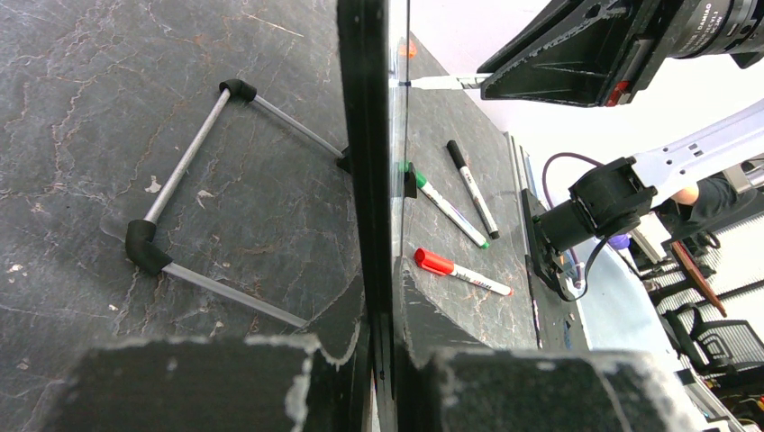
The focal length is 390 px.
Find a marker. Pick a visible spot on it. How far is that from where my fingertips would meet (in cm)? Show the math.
Where the fingertips would meet: pixel (383, 266), depth ≈ 14.9 cm
Marker: pixel (452, 146), depth ≈ 50.6 cm
Forward = object depth - fingertip depth = 50.6 - 14.9 = 35.7 cm
Right of the fingertips ≈ 8.5 cm
Down from the fingertips ≈ -11.2 cm
Distance = sqrt(forward^2 + right^2 + down^2) = sqrt(35.7^2 + 8.5^2 + (-11.2)^2) = 38.4 cm
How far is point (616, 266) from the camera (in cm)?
89.2
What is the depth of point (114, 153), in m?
0.185
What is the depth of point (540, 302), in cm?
46.0
